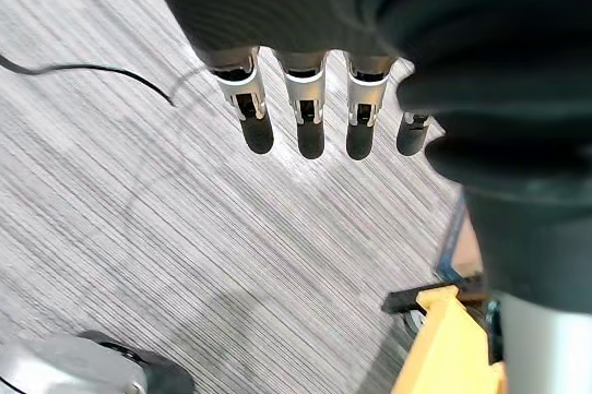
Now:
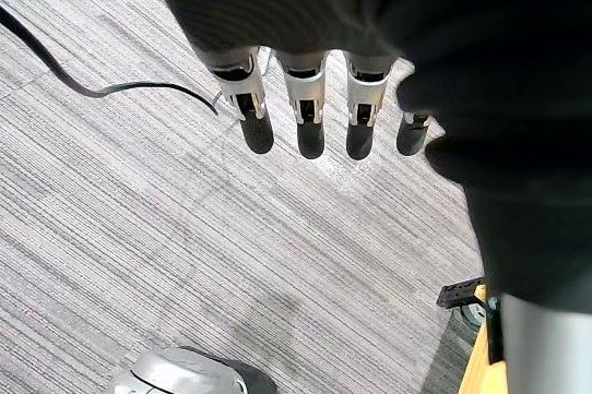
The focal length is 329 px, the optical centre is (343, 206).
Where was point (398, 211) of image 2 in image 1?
[352, 210]
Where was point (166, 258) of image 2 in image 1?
[83, 230]
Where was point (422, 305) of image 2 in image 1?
[365, 308]
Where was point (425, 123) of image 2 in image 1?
on the gripper
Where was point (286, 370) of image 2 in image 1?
[209, 367]
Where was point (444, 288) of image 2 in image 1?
[389, 293]
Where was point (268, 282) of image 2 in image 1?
[201, 268]
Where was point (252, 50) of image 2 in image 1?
on the gripper
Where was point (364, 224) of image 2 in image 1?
[315, 219]
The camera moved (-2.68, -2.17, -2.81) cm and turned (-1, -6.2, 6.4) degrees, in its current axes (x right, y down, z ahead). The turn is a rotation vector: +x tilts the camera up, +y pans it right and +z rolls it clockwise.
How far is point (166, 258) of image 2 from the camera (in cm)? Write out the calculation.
In image 1: (83, 230)
Lens distortion: small
With the camera's turn undone = (83, 230) rotated by (1, 6.2, -6.4) degrees = (140, 247)
Shift in x = 140 - 166 = -26 px
Pixels from centre = 140 - 343 = -203 px
Depth = (focal length * move right - pixels from centre * move ahead) / shift = (329 * (-2.68) - (-203) * (-2.81)) / (-26) = (-881.72 - 570.43) / (-26) = -1452.15 / (-26) = 55.9 cm
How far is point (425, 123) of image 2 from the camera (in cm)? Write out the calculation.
In image 1: it moves with the camera, so can't triangulate
Depth: about 13.5 cm
